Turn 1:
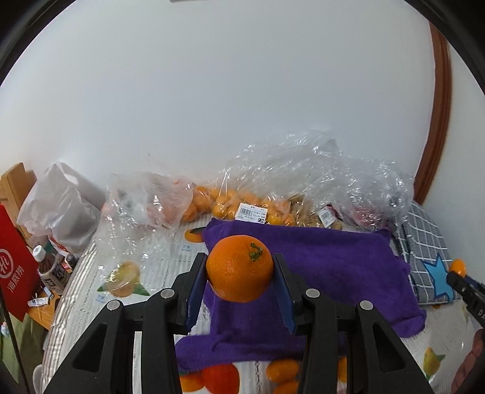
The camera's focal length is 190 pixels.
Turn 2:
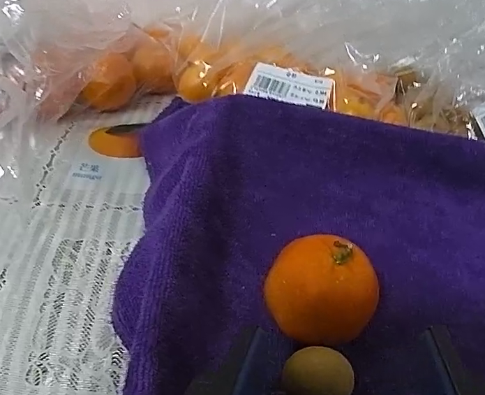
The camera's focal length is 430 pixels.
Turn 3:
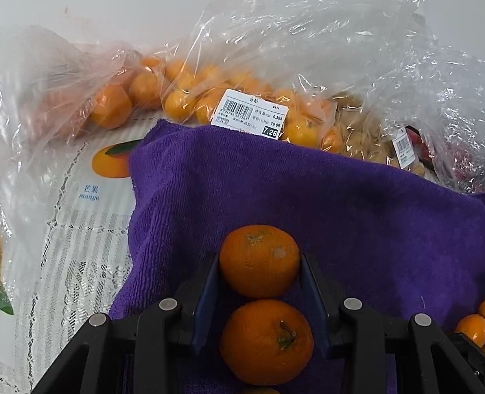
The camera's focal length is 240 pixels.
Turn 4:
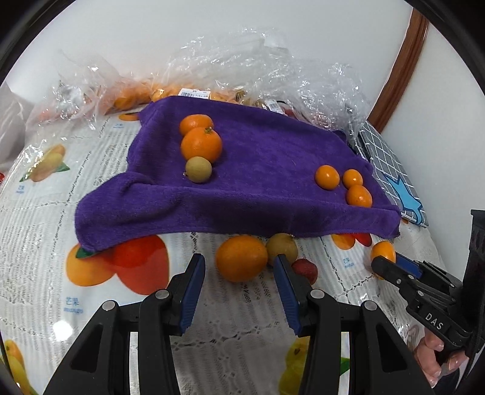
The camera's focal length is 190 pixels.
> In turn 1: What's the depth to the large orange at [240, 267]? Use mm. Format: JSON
{"answer_mm": 99}
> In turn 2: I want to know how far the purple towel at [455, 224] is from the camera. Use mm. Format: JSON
{"answer_mm": 226}
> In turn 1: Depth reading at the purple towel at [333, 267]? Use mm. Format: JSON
{"answer_mm": 287}
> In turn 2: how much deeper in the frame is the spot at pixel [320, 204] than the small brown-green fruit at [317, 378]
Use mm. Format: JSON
{"answer_mm": 98}
